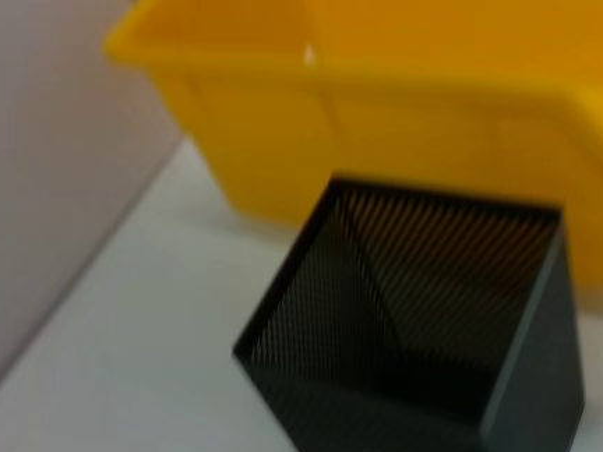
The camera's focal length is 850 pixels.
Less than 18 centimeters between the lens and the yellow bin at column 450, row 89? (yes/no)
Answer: no
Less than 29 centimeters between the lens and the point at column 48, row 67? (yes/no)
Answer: no
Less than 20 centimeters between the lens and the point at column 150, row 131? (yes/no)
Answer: no
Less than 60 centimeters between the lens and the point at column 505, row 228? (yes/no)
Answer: yes
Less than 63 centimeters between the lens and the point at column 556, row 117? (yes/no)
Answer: yes
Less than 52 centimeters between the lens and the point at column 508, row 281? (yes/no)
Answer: yes
